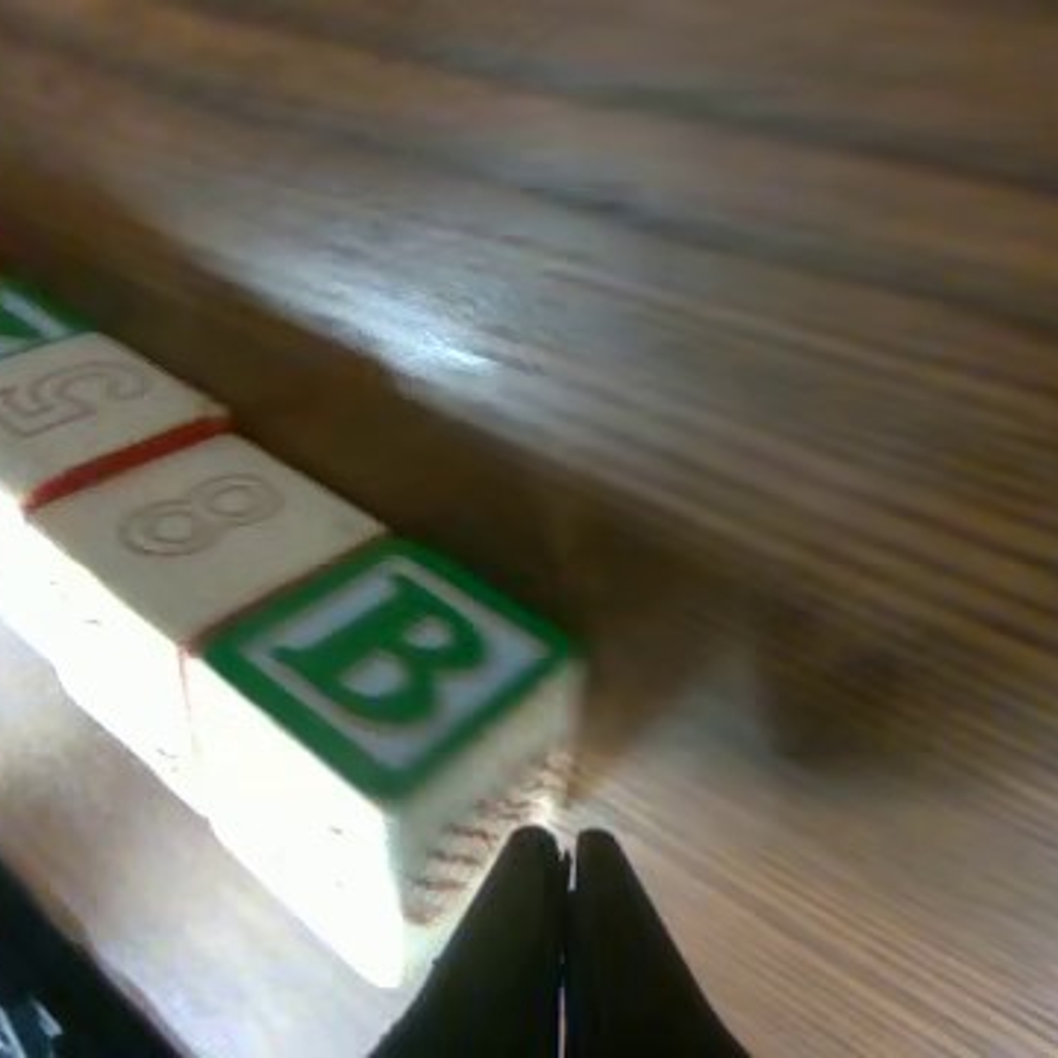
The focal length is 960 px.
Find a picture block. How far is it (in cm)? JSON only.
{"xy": [386, 689], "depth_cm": 9.4}
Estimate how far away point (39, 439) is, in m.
0.117
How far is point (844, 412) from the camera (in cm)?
7.3
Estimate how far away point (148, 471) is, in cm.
11.8
